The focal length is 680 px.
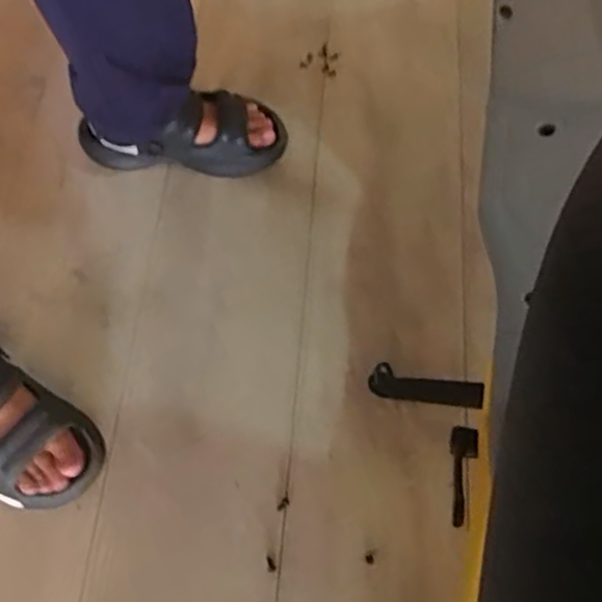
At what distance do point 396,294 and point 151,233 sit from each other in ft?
1.073

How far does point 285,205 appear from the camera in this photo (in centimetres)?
89.6

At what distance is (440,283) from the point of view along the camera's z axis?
0.860 meters

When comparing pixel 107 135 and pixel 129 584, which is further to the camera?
pixel 107 135

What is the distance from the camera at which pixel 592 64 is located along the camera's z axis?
0.621 metres

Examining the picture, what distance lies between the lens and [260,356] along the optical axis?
799 millimetres

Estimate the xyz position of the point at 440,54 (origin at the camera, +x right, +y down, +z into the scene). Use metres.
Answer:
(0.209, -0.369, 1.026)

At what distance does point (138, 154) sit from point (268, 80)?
0.787 ft

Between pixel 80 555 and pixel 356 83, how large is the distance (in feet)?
2.387

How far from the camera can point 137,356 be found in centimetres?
79.3

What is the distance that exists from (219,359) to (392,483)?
0.797 ft

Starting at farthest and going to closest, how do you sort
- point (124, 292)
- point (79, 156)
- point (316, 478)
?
point (79, 156)
point (124, 292)
point (316, 478)

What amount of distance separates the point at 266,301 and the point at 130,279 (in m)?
0.174

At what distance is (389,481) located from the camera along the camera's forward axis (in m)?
0.728

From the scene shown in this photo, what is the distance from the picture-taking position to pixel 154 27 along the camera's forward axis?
2.102ft

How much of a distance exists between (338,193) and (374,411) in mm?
304

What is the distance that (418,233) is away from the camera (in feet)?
2.932

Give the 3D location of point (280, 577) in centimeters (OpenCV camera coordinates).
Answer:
(-2.2, 28.7, 69.5)

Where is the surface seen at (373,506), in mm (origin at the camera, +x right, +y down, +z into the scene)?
(78, 220, 720)

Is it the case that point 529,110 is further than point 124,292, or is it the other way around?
point 124,292

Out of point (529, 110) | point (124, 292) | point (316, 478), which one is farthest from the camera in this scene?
point (124, 292)

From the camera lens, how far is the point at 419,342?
0.824 m
